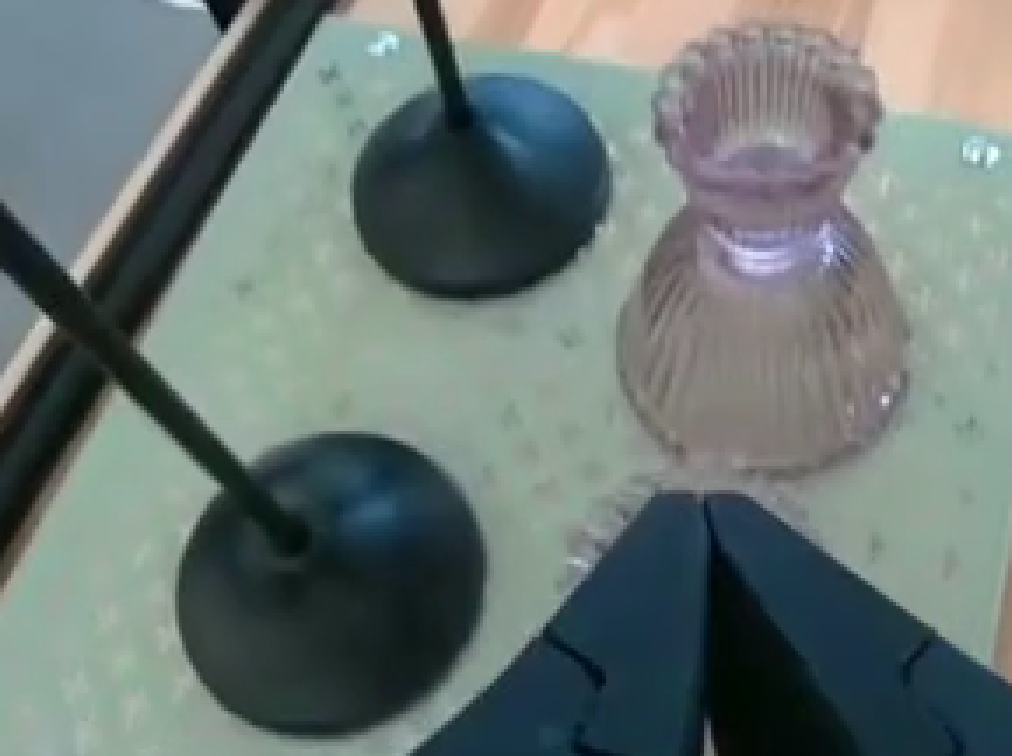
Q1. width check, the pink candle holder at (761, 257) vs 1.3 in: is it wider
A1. Yes.

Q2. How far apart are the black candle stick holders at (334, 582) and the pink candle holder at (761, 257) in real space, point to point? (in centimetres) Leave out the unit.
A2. 11.1

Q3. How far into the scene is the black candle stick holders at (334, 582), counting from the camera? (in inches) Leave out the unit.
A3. 9.3

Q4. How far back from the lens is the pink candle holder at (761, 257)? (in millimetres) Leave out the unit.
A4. 219

